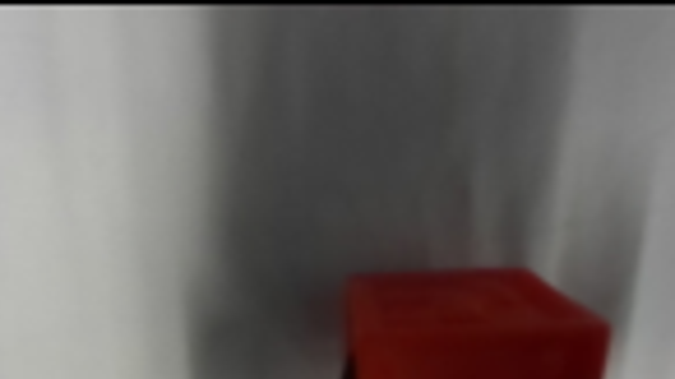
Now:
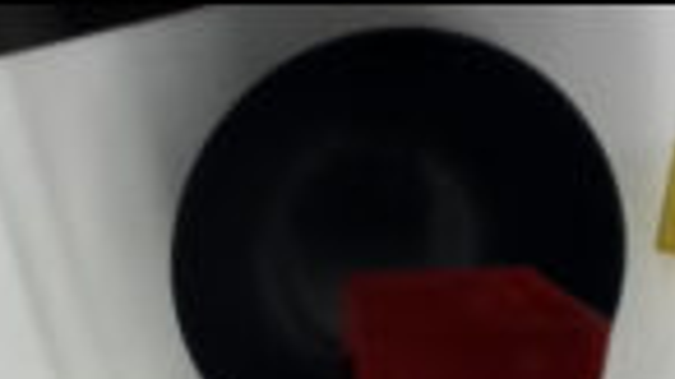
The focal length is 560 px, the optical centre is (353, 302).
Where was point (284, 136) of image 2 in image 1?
out of view
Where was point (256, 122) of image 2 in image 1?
out of view
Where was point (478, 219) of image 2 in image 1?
out of view
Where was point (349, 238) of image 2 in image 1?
out of view
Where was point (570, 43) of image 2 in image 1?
out of view
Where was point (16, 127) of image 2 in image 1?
out of view
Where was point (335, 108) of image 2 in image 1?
out of view
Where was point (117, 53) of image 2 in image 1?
out of view
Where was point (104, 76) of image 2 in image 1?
out of view
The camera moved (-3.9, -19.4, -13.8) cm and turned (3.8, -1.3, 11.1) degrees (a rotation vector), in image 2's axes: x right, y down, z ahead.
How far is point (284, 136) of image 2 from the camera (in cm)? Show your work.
In image 1: out of view, so can't triangulate
Depth by eye ≈ 24.7 cm
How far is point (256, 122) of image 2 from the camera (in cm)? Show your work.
In image 1: out of view, so can't triangulate
Depth by eye ≈ 22.3 cm
